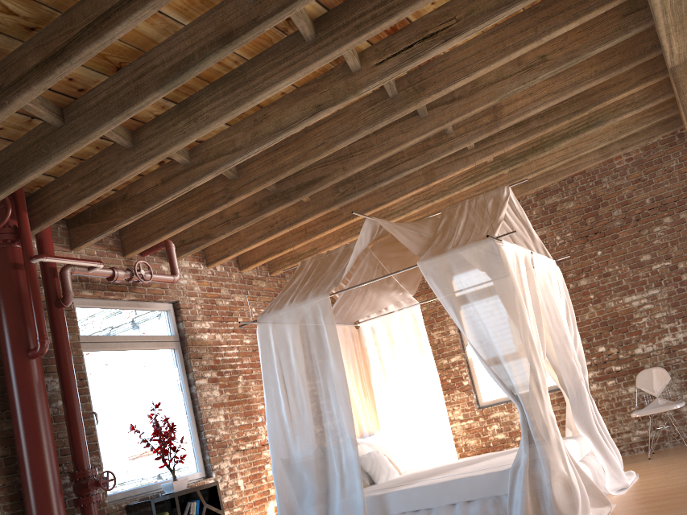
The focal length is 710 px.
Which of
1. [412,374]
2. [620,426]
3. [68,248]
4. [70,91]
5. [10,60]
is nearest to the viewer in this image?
[10,60]

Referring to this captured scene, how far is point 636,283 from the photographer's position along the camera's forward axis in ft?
25.8

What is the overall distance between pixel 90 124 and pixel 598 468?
4846 millimetres

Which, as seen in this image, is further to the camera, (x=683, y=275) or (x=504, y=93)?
(x=683, y=275)

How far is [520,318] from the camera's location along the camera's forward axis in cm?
498

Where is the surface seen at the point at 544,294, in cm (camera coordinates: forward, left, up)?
(594, -170, -32)

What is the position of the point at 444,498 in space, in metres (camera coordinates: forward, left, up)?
(5.11, -0.75, -1.78)

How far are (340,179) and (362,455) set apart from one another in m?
2.49

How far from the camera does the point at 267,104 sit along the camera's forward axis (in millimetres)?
5420

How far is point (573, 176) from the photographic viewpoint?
8.35 meters

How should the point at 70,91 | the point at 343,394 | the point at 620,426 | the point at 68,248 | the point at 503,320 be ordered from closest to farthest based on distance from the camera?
the point at 70,91 < the point at 503,320 < the point at 343,394 < the point at 68,248 < the point at 620,426

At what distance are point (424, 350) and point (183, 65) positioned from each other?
4.01 metres

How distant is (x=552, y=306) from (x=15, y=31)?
4360mm

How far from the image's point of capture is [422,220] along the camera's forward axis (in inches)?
243

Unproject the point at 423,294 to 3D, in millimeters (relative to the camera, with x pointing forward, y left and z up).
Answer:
(9163, -1038, -487)

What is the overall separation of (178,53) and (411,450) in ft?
15.2

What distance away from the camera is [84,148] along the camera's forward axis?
17.5 ft

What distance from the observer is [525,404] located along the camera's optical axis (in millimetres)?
4900

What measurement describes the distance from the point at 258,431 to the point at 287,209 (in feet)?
8.00

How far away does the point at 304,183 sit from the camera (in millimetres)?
6628

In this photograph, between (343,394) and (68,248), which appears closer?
(343,394)

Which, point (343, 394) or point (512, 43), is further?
point (343, 394)

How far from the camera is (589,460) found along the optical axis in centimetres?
592
